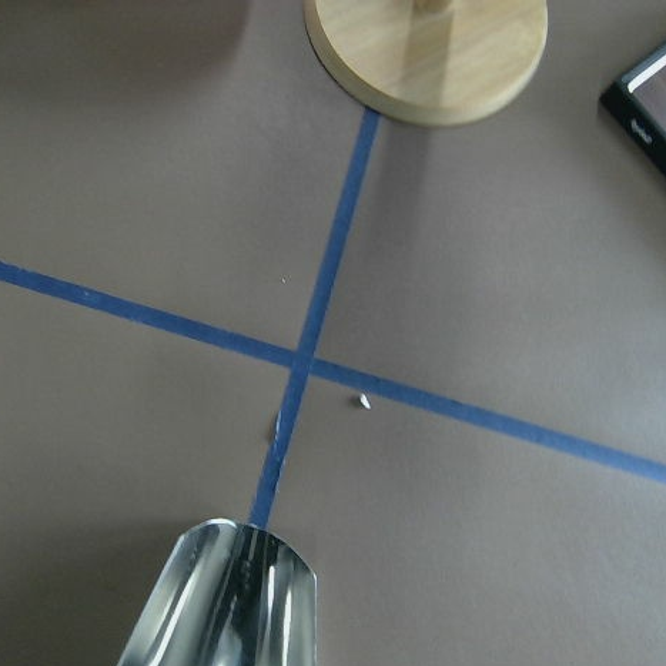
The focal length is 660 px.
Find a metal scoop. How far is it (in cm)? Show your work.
Position in the image: (230, 613)
Edges: (147, 601), (315, 601)
Size in the image = 315 - 147 = 168 px
Actual size ~ 8.4 cm
Distance from the camera = focal length * actual size / size in the image = 660 * 8.4 / 168 = 33.0 cm
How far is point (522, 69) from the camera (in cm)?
39.4
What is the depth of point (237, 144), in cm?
38.1
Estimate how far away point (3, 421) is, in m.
0.342
